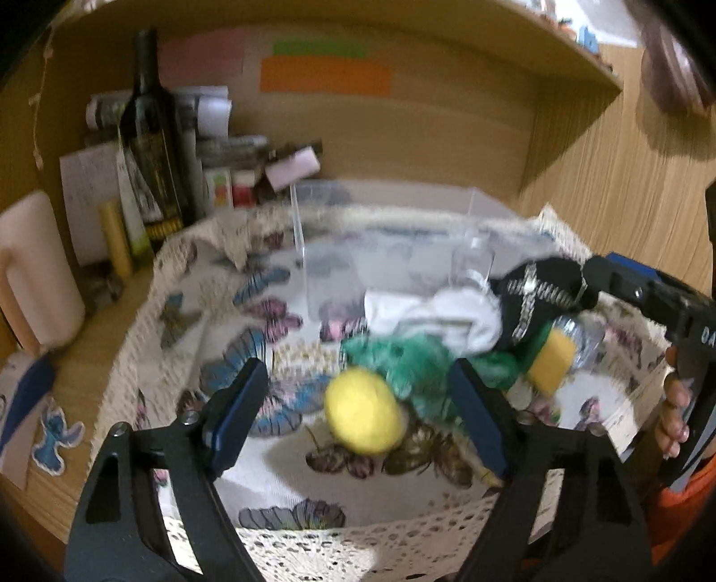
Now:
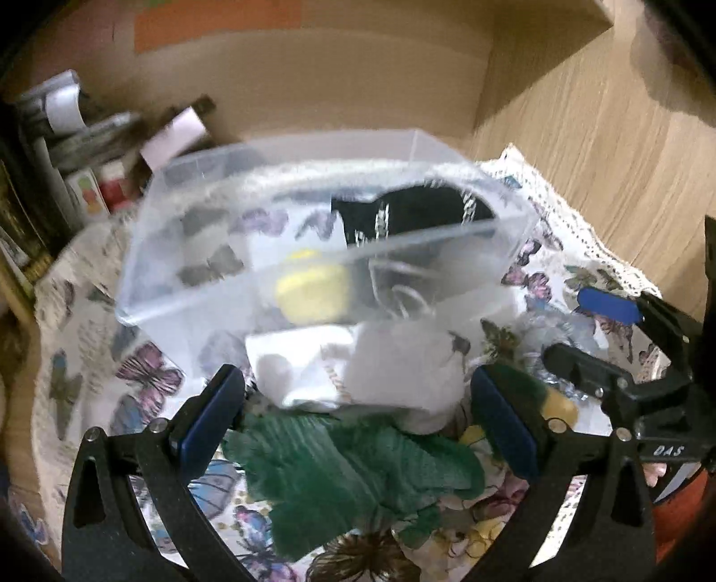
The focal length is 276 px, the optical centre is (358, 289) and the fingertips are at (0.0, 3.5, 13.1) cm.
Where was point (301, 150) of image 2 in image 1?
[386, 196]
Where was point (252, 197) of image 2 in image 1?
[349, 224]
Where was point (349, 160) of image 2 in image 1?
[421, 209]
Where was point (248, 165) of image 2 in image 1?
[346, 201]
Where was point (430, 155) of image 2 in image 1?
[484, 210]
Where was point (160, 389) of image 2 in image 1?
[284, 324]
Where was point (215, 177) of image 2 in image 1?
[323, 204]
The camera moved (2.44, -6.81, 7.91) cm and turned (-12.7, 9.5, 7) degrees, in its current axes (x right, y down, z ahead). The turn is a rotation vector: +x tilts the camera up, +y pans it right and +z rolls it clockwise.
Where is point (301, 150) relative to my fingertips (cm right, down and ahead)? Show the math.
Same point in image 1: (386, 196)
Lens distortion: too large to triangulate
Estimated depth ≈ 21.6 cm
Right of the camera ≈ -4.9 cm
Down from the camera ≈ -12.2 cm
Offset = (right, down, depth) - fingertips = (-4.9, -12.2, 21.6) - (0.0, 3.5, 13.1) = (-4.9, -15.7, 8.5) cm
Between the fingers? no
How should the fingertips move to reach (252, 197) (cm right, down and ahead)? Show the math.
Same point in image 1: (349, 224)
Lens distortion: too large to triangulate
Estimated depth ≈ 26.5 cm
Right of the camera ≈ -11.2 cm
Down from the camera ≈ -9.8 cm
Offset = (right, down, depth) - fingertips = (-11.2, -9.8, 26.5) - (0.0, 3.5, 13.1) = (-11.2, -13.3, 13.4) cm
Between the fingers? no
